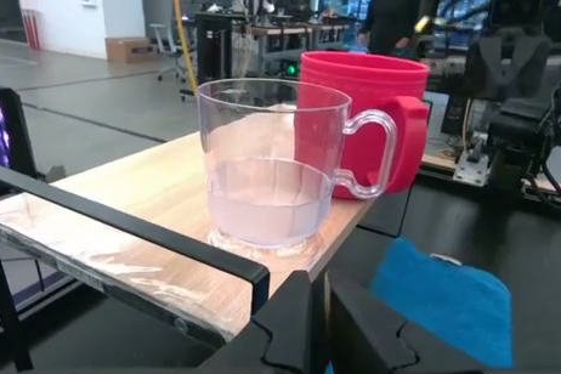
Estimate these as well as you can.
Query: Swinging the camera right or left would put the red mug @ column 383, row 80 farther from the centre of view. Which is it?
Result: left
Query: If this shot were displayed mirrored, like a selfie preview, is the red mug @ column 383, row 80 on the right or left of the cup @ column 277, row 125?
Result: left
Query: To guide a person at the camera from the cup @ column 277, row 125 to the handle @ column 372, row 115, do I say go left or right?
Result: right
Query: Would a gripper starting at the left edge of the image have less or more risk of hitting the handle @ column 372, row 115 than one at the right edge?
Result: less
